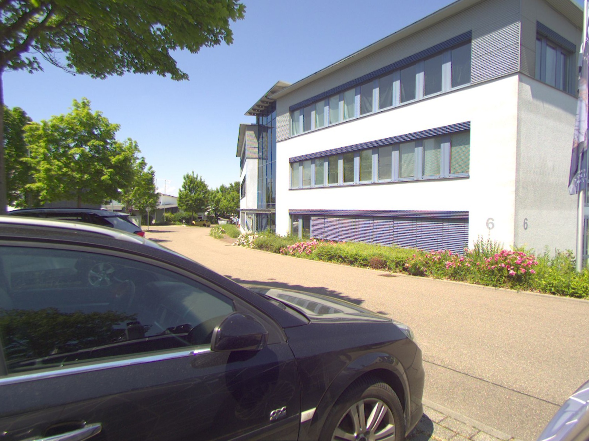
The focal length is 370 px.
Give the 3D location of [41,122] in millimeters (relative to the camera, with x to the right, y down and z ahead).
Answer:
(-14391, -5374, 20448)

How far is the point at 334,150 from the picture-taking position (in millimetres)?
19869

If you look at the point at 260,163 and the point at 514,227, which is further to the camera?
the point at 260,163

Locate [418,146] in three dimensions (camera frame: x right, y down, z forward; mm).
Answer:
(5238, -3028, 15574)

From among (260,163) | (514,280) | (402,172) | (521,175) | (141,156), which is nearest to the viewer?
(514,280)

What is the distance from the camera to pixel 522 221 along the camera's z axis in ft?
40.7

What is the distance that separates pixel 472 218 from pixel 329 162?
8952 millimetres

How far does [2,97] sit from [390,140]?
14797 millimetres

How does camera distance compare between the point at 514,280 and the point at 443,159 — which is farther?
the point at 443,159

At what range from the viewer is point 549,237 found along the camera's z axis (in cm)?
1356

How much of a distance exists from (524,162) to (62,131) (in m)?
24.5

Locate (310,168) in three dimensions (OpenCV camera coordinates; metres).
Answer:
(0.96, -3.01, 21.99)

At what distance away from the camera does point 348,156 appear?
21.5 metres

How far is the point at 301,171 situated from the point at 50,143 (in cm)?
1477

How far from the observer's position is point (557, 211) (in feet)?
45.7

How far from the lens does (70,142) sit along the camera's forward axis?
76.9 ft

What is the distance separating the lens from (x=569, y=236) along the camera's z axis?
14.6 meters

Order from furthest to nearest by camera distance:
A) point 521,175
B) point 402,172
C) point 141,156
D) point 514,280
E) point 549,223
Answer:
1. point 141,156
2. point 402,172
3. point 549,223
4. point 521,175
5. point 514,280

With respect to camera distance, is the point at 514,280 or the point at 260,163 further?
the point at 260,163

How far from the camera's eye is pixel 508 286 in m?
8.81

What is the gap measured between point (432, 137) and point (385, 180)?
9.16 feet

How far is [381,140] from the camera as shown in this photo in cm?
1705

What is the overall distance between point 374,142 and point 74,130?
17.8m
